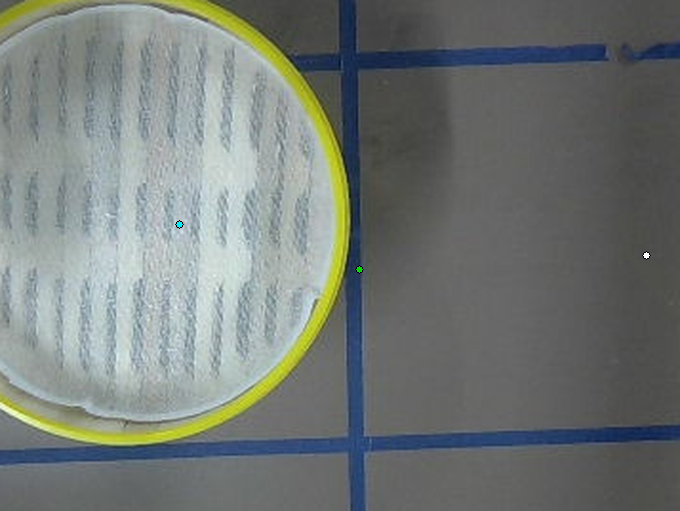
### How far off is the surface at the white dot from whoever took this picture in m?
~0.548 m

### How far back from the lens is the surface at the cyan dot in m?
~0.455 m

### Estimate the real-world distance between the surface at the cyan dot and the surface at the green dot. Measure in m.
~0.134 m

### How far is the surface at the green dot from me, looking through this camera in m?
~0.547 m

